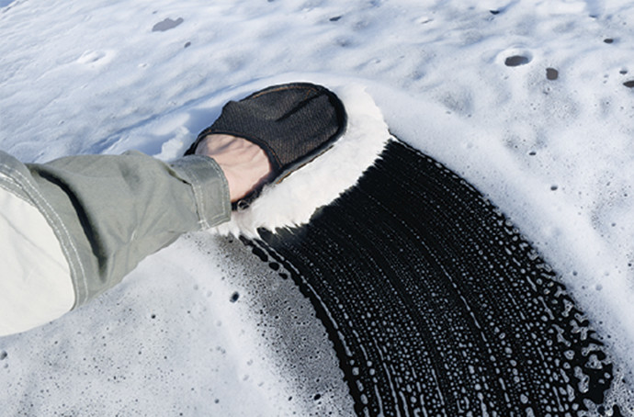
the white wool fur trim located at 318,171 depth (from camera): 830 millimetres
